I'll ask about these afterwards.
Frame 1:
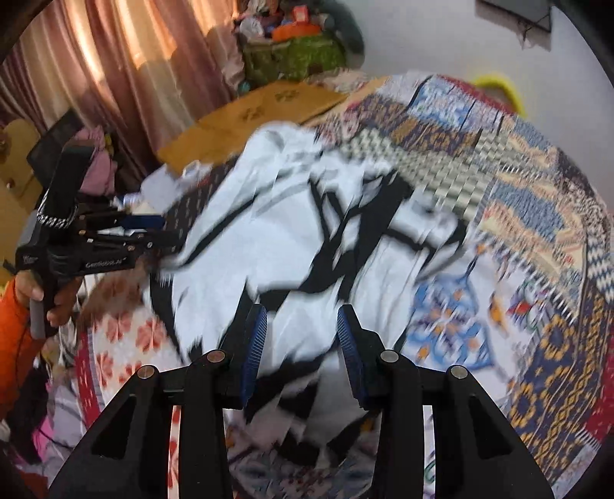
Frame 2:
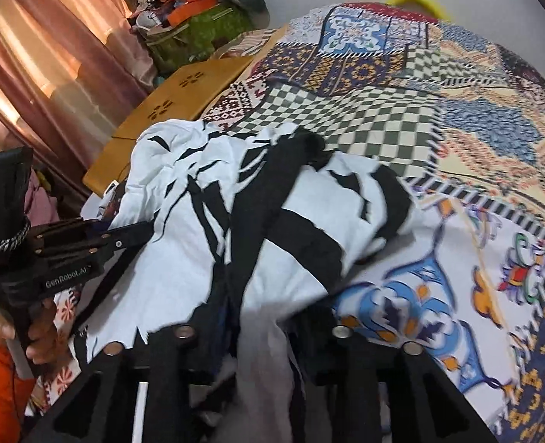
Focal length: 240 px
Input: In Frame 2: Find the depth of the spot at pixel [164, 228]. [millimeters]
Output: 174 mm.
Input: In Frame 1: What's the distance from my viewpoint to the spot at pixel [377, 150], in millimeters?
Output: 381 mm.
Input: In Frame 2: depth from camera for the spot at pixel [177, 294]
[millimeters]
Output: 138 mm.
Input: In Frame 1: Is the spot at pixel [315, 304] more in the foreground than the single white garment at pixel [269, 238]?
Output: Yes.
